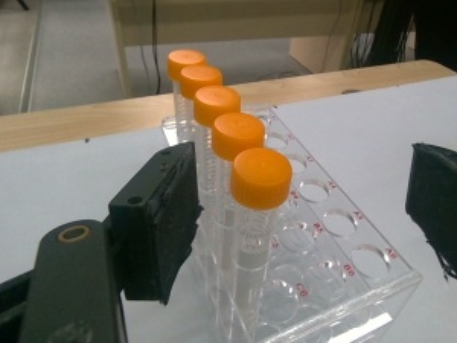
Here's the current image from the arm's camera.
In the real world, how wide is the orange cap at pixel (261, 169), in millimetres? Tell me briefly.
Around 19 mm, I'd say.
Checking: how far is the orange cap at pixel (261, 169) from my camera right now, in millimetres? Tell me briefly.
111 mm or so.
